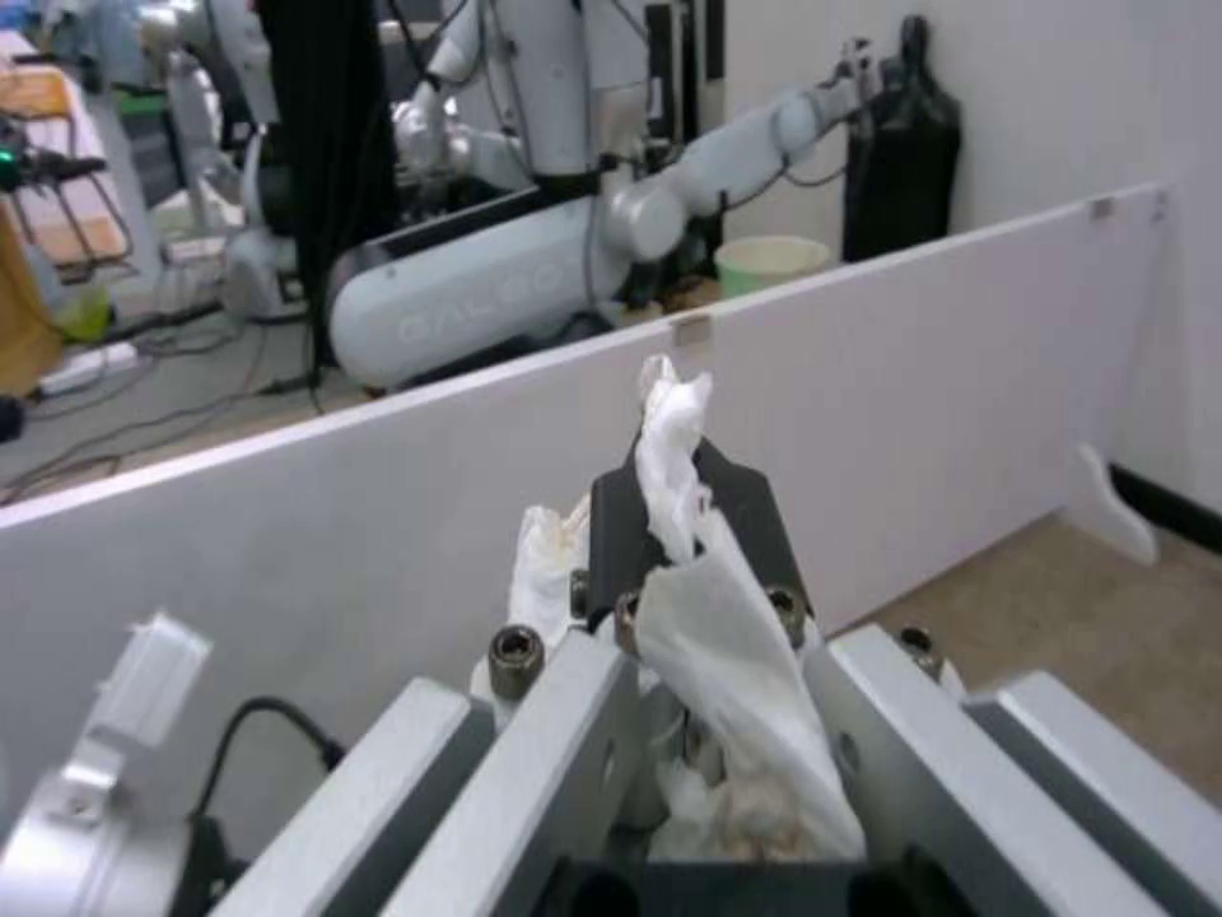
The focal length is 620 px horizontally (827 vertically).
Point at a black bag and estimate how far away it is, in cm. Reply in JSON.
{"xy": [901, 148], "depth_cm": 130.8}
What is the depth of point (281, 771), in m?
0.583
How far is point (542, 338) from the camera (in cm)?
107.9
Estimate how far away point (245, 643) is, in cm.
53.8
